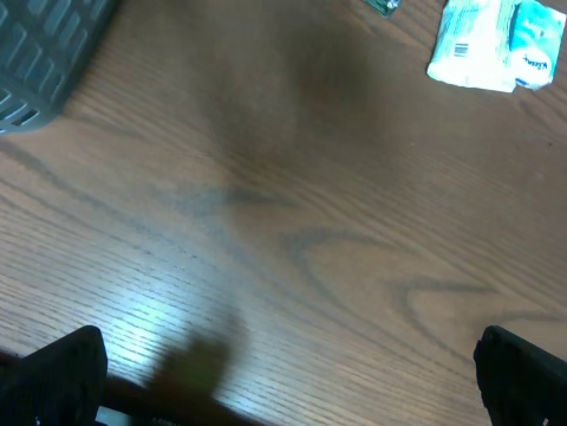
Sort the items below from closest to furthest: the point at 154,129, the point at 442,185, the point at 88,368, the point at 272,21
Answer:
the point at 88,368
the point at 154,129
the point at 272,21
the point at 442,185

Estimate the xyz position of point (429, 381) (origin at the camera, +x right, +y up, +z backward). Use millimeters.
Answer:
(138, -160, -360)

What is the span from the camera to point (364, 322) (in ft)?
1.15

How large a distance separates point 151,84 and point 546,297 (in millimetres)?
434

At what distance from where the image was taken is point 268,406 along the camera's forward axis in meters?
0.33

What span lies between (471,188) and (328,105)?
0.17 metres

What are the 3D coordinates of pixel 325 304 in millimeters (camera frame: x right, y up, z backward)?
(38, -82, -343)

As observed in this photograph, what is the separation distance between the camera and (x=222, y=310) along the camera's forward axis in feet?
1.07

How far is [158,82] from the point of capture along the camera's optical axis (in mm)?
323

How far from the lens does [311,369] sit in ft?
1.11

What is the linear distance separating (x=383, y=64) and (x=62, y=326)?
0.36 meters

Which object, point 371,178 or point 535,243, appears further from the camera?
point 535,243

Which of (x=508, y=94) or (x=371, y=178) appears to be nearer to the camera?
(x=371, y=178)

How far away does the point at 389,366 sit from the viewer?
1.157 ft

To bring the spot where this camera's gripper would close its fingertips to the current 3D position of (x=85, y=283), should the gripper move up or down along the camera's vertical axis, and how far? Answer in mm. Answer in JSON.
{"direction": "down", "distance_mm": 22}

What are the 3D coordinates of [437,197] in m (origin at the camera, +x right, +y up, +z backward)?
(0.150, 0.016, -0.370)

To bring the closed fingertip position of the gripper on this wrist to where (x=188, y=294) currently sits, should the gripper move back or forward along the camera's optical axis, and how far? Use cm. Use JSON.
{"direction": "forward", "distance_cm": 22.5}

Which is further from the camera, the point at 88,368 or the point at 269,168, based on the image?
the point at 269,168

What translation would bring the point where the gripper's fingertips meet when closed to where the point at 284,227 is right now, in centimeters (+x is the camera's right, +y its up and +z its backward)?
(0.1, 2.1, -24.4)

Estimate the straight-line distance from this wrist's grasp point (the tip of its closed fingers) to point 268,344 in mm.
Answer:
250

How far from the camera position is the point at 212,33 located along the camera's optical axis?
13.14 inches

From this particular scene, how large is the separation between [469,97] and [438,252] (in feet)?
0.52

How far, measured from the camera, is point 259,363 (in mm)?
329

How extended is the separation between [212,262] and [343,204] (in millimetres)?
128

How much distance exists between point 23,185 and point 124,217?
0.262ft

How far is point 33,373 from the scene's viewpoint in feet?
0.23

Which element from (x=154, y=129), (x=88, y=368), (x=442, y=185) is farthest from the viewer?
(x=442, y=185)
